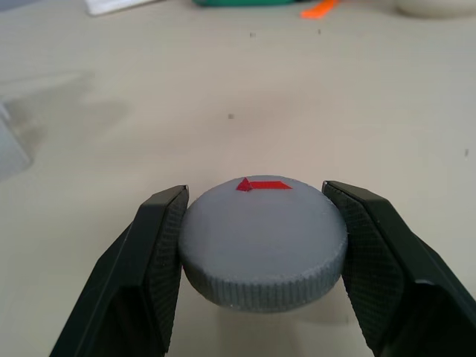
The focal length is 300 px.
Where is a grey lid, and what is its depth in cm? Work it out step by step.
Position in the image: (262, 241)
Endpoints: (179, 238), (345, 248)
Span in pixels = √((345 - 179)² + (248 - 238)²) = 166 px
Real span ≈ 4.4 cm
Distance from the camera = focal length × real span / span in pixels = 300 × 4.4 / 166 = 8.0 cm
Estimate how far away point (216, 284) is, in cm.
6.8
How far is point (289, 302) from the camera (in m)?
0.07
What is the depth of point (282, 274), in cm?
6.6
